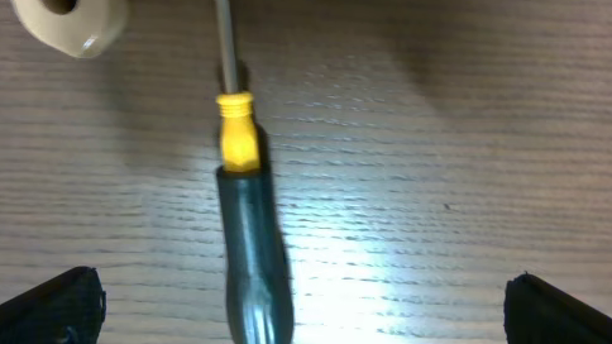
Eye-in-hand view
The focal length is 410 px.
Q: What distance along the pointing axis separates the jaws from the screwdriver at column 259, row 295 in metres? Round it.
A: The screwdriver at column 259, row 295 lies ahead of the gripper tips, along the gripper axis, by 0.03 m.
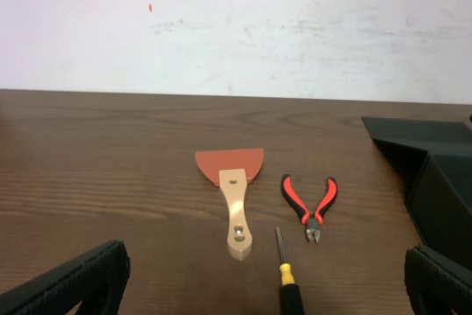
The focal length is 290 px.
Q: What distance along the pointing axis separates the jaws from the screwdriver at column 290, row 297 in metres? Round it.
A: The screwdriver at column 290, row 297 lies ahead of the gripper tips, along the gripper axis, by 0.09 m.
